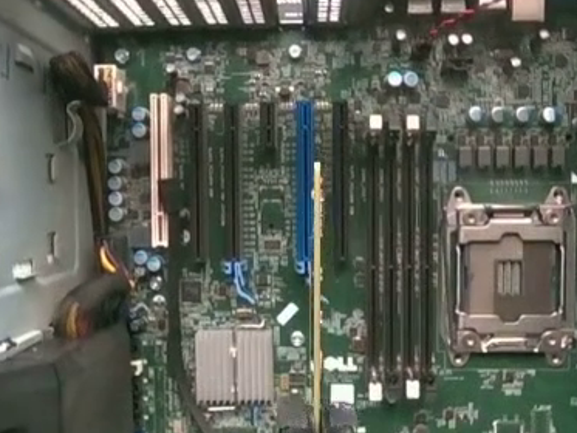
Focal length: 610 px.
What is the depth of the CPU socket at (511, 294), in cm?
34.9
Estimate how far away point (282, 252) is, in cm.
35.4
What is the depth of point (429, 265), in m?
0.35
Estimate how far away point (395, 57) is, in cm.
34.7
